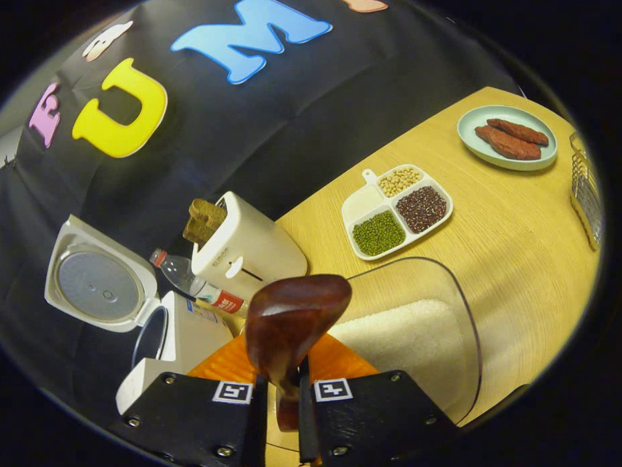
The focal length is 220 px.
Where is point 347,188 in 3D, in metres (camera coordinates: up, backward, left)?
(0.108, -0.444, -0.080)

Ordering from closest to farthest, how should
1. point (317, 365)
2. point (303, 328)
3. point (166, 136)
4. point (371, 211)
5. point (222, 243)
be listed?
point (303, 328)
point (317, 365)
point (222, 243)
point (371, 211)
point (166, 136)

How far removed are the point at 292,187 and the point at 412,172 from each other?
32.3cm

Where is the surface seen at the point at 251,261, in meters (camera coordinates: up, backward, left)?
(-0.041, -0.270, 0.077)

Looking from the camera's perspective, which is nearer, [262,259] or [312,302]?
[312,302]

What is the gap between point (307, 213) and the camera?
0.480m

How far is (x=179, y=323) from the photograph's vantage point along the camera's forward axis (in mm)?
219

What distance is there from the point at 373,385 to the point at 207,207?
0.329 meters

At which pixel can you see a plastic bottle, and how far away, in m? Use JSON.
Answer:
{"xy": [192, 280], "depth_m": 0.295}

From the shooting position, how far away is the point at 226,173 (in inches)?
19.83

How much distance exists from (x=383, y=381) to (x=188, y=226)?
0.324 m

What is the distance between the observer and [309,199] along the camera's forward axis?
0.517 metres

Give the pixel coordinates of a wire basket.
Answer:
(586, 191)

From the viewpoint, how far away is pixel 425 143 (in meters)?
0.369

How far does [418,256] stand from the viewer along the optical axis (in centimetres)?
25.0

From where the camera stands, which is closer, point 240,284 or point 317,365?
point 317,365

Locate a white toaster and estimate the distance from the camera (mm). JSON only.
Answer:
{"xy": [246, 247], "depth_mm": 261}

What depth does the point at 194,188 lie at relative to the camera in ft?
1.665

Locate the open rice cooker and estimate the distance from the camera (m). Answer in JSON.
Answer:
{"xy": [166, 344], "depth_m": 0.182}

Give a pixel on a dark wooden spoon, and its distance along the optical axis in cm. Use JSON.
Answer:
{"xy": [296, 318], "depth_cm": 6.3}

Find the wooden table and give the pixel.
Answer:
(507, 237)

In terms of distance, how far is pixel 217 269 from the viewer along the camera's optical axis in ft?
0.853

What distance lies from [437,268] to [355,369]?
0.592 feet
